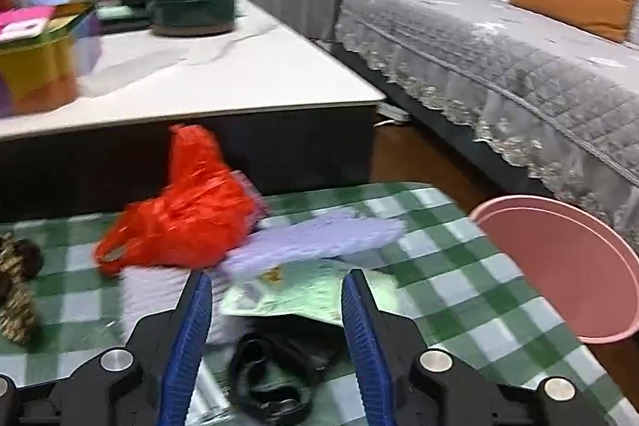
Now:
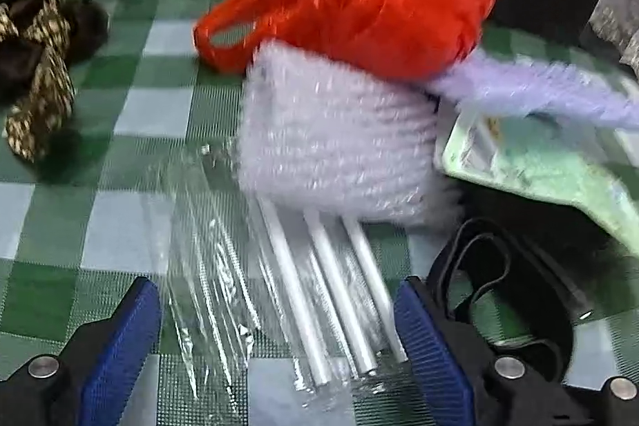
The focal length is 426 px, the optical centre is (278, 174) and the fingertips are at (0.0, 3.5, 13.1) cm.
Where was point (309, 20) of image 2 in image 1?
[148, 246]
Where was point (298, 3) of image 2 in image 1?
[142, 235]
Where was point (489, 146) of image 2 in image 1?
[260, 290]
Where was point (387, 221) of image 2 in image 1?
[207, 343]
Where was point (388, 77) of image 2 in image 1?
[196, 268]
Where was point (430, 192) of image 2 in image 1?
[228, 324]
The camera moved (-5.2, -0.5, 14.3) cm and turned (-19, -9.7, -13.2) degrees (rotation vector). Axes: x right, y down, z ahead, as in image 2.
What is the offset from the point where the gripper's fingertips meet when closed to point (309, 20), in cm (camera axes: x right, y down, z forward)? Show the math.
In image 1: (148, 246)
Lens distortion: too large to triangulate
Estimated depth ~ 15.4 cm
Right of the camera ~ 1.2 cm
Down from the camera ~ -5.8 cm
From the fingertips = (right, down, depth) - fingertips = (1.2, -5.8, 15.4) - (0.0, 3.5, 13.1) = (1.2, -9.3, 2.3) cm
Would the fingertips close on that exact spot? no
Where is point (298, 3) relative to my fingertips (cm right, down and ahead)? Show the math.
In image 1: (142, 235)
Lens distortion: too large to triangulate
Estimated depth ~ 15.7 cm
Right of the camera ~ 0.8 cm
Down from the camera ~ -6.7 cm
From the fingertips = (right, down, depth) - fingertips = (0.8, -6.7, 15.7) - (0.0, 3.5, 13.1) = (0.8, -10.2, 2.6) cm
Would the fingertips close on that exact spot? no
